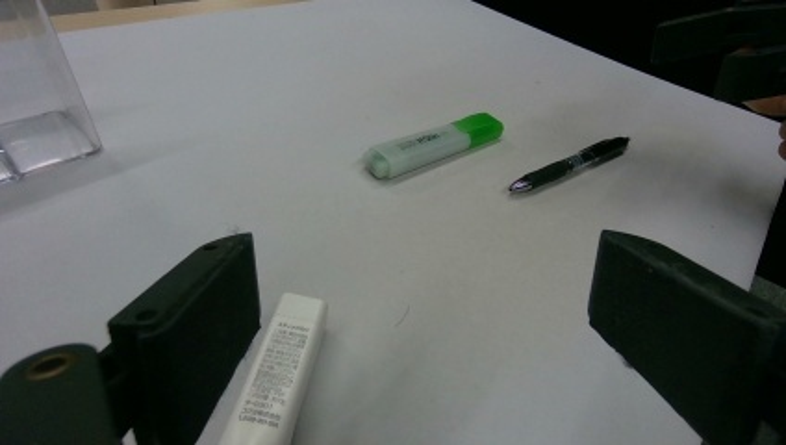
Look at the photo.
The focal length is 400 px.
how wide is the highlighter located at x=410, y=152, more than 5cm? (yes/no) no
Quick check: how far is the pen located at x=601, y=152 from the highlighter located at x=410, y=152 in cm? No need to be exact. The Euclidean distance from the pen located at x=601, y=152 to the highlighter located at x=410, y=152 measures 16cm.
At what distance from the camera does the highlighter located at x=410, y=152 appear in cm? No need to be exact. The estimated depth of the highlighter located at x=410, y=152 from the camera is 26cm.
